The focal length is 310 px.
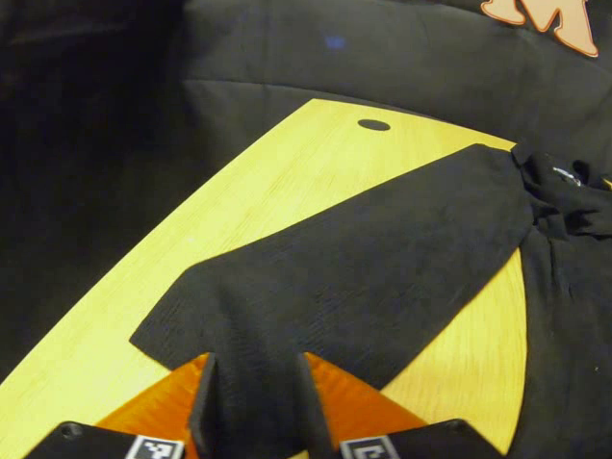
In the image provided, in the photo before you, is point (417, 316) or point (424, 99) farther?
point (424, 99)

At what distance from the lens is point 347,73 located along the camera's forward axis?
67.2 centimetres

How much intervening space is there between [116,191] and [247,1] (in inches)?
25.26

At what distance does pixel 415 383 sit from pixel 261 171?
0.834 feet

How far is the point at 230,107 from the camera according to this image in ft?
2.545

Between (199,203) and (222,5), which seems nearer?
(199,203)

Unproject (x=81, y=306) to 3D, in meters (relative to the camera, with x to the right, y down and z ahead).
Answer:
(-0.138, 0.056, 0.147)

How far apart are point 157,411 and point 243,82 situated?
83.7 centimetres

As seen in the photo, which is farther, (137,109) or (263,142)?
(137,109)

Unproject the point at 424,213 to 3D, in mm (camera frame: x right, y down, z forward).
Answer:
(106, -16, 256)

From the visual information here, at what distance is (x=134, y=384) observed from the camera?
11.5cm

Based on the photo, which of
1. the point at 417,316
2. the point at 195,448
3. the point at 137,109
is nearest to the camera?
the point at 195,448

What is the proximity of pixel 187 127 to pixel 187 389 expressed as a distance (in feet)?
2.920

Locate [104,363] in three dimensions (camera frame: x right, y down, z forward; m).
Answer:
(-0.103, 0.081, 0.120)

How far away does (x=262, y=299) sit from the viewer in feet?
0.564

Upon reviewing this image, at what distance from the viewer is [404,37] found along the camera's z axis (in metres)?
0.567

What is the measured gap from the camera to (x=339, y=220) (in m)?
0.239

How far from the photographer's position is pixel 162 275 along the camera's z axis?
0.592 feet

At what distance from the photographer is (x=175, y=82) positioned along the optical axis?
0.682 m

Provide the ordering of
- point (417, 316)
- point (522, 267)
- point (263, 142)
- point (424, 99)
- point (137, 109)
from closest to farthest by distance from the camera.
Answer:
point (417, 316)
point (522, 267)
point (263, 142)
point (137, 109)
point (424, 99)

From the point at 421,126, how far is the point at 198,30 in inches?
25.05

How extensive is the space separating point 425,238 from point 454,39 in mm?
646

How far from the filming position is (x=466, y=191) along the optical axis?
294 mm
